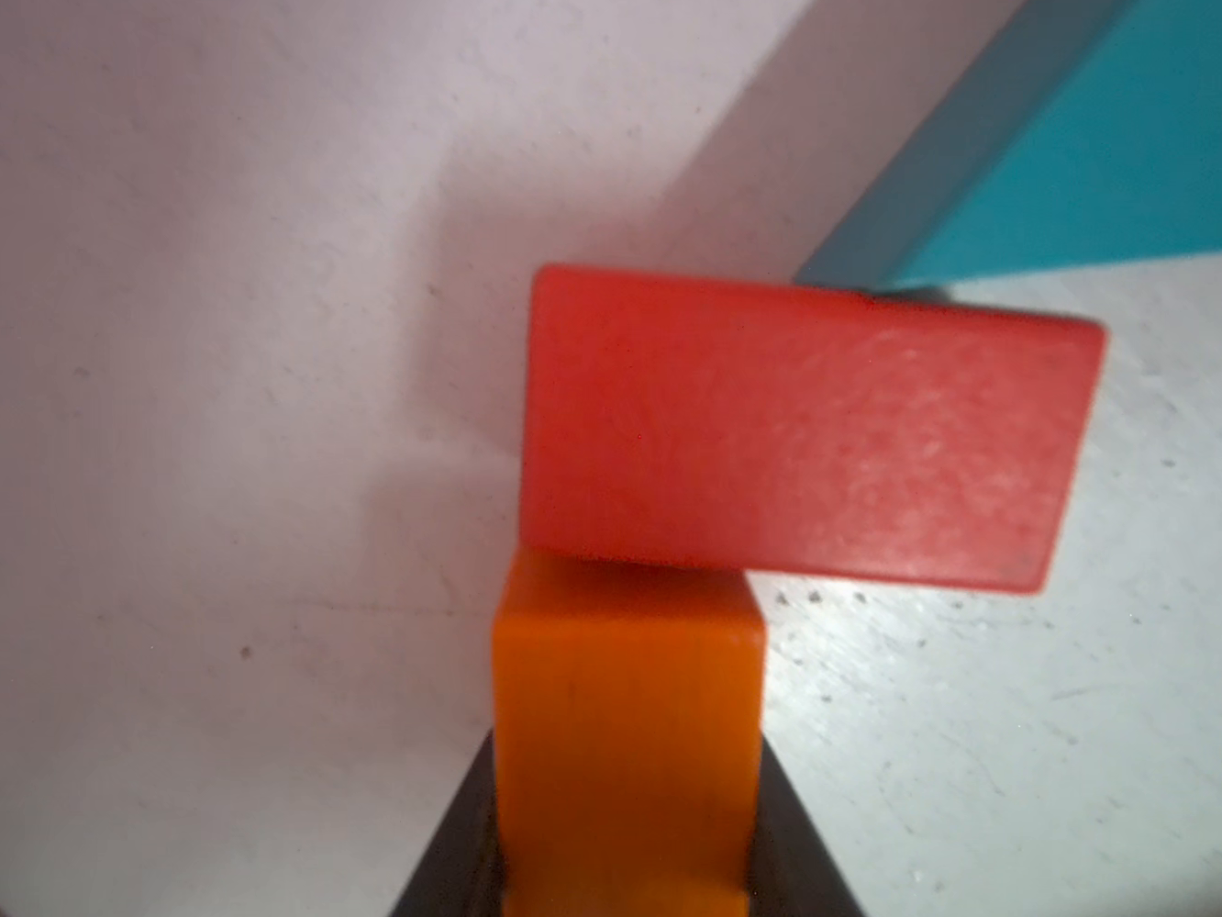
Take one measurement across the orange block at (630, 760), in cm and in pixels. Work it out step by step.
True size: about 3.0 cm
Opposite edges: (495, 760), (759, 760)
Apparent size = 759 - 495 = 264 px
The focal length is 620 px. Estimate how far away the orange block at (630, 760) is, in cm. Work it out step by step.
Depth = focal length * true size / apparent size = 620 * 3.0 / 264 = 7.0 cm
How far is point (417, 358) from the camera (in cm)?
8.8
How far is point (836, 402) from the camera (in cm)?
6.2
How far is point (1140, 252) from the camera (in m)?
0.060
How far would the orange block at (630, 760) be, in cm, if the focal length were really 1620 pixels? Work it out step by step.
Depth = focal length * true size / apparent size = 1620 * 3.0 / 264 = 18.4 cm
